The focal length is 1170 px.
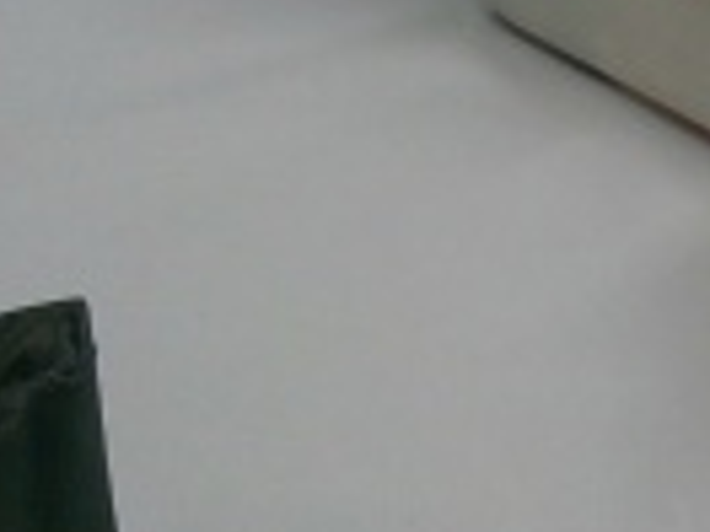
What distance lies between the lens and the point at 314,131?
345 millimetres

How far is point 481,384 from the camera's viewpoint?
0.268m

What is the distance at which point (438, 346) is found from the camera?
0.277 meters

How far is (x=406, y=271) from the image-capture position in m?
0.299

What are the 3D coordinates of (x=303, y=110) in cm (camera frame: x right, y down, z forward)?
(-1.3, -4.6, 35.4)

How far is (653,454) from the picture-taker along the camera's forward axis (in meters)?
0.259

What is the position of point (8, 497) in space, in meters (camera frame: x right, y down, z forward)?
(-0.020, 0.014, 0.074)

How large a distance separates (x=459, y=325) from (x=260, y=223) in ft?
0.190

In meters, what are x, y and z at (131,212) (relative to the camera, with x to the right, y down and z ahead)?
(-0.052, -0.013, 0.298)

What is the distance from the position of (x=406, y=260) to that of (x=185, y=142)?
70 millimetres

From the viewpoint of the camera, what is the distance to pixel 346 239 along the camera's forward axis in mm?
306

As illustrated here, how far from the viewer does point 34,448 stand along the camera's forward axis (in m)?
0.078

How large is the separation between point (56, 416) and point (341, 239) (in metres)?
0.227

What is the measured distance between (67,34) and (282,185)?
8.9 cm

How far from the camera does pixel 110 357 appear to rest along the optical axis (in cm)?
25.6

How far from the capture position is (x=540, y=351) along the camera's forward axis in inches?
11.09

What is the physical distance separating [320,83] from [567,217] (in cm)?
9.0
